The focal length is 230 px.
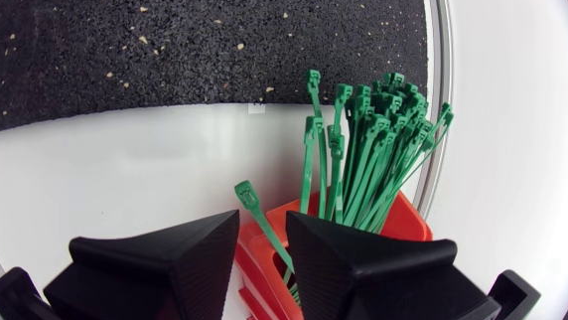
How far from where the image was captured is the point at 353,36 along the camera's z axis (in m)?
0.19

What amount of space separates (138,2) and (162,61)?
0.04 m

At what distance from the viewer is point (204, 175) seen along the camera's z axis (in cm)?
16.1

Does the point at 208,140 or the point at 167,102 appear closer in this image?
the point at 167,102

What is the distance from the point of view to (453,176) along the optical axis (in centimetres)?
39.8

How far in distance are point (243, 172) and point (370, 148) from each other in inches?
3.96

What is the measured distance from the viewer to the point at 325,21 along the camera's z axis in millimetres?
168

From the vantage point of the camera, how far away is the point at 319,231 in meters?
0.07

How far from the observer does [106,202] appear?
4.75 inches

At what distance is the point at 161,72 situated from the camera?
114 millimetres

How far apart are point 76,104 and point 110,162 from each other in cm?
4.6

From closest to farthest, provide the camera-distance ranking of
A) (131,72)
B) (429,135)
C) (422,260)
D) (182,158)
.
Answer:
(422,260) < (131,72) < (429,135) < (182,158)

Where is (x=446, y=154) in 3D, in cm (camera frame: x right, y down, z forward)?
(36.2, -1.0, 40.7)

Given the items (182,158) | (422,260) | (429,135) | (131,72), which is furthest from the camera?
(182,158)

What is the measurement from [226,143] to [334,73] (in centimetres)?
11.3

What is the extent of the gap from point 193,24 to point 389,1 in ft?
0.81

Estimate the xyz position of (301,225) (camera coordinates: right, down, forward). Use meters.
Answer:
(0.007, 0.025, 0.083)

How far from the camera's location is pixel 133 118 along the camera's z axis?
0.12m

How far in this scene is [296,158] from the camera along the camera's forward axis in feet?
0.68

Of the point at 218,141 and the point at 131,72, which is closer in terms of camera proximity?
the point at 131,72

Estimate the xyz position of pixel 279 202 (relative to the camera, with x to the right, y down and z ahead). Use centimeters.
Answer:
(-0.4, 4.0, 21.1)

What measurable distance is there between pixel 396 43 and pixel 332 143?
8.61 inches

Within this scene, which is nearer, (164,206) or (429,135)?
(429,135)
